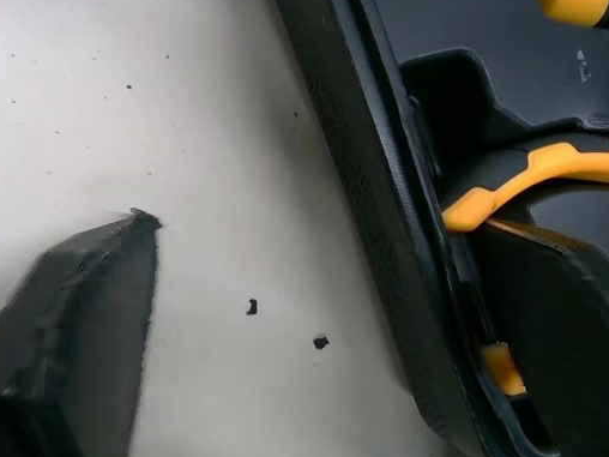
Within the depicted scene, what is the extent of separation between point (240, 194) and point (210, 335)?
0.03 metres

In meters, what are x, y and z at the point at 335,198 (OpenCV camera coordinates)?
(0.008, -0.008, 0.121)

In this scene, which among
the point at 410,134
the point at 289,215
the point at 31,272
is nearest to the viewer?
the point at 31,272

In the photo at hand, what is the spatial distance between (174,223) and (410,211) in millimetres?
53

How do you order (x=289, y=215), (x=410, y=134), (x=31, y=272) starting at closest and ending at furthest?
(x=31, y=272) < (x=410, y=134) < (x=289, y=215)

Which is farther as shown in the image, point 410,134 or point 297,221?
point 297,221

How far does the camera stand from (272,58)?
12.0 centimetres

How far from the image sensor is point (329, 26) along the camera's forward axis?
9.4 cm

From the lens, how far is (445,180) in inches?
4.07

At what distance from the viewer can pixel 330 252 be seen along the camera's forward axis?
12.0 cm

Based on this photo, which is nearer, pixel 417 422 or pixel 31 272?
pixel 31 272

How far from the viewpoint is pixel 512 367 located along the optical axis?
0.10 metres

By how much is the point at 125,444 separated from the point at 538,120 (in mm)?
108

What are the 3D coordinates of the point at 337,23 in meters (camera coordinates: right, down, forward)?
(0.006, -0.040, 0.091)

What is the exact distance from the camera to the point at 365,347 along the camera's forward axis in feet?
0.40

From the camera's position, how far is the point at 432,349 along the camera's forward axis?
3.87 inches

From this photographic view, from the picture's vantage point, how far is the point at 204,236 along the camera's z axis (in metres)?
0.11

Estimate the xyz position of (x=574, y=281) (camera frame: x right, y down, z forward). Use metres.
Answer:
(0.040, 0.008, 0.071)

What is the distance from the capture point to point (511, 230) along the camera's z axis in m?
0.09

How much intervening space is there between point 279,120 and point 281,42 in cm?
2.1

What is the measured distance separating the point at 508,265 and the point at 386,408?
5.5cm

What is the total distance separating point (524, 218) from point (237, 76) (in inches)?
2.98

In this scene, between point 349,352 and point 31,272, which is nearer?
point 31,272
